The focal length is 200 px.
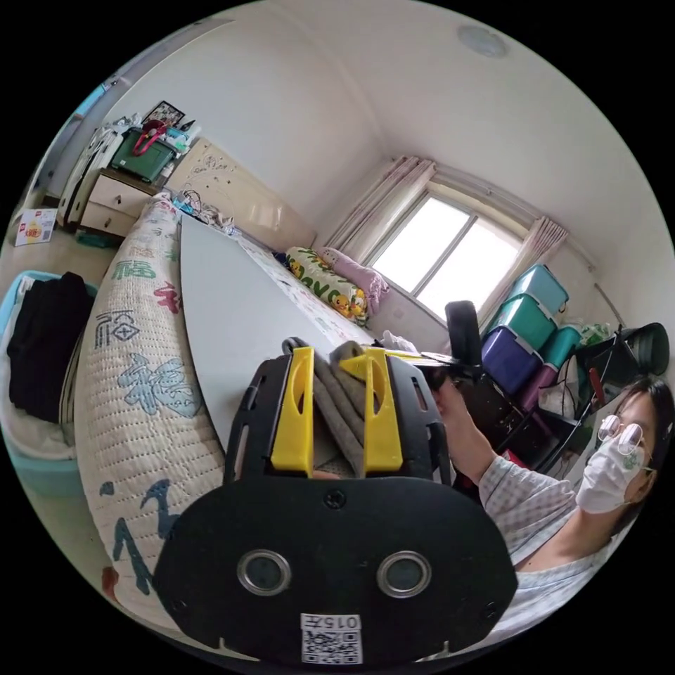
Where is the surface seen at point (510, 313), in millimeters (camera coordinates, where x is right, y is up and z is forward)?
(1461, 258, 1298)

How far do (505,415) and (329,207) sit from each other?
3476 millimetres

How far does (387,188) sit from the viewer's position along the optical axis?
2345mm

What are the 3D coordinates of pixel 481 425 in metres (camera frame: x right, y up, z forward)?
(1.070, -0.614, 1.183)

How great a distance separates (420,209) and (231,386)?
3.49 m

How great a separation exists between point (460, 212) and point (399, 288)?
5.452 ft

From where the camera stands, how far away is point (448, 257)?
229.3 centimetres

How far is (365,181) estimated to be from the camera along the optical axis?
8.409 feet

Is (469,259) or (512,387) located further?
(469,259)

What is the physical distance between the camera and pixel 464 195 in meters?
2.01

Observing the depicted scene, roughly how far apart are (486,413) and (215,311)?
5.573 ft

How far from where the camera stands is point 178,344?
227mm

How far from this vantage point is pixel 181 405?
0.16m

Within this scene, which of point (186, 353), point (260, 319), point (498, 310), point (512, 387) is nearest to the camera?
point (186, 353)

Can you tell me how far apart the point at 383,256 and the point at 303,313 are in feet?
7.89

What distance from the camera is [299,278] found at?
1.99m

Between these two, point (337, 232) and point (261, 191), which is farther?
point (337, 232)

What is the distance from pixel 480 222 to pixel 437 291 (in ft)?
4.41

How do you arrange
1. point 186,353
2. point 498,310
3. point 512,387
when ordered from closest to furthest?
1. point 186,353
2. point 512,387
3. point 498,310

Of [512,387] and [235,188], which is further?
[235,188]

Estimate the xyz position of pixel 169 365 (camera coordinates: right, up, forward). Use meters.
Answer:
(-0.209, -0.026, 0.188)

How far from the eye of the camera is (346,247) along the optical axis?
8.519ft

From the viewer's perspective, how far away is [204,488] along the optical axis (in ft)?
0.38
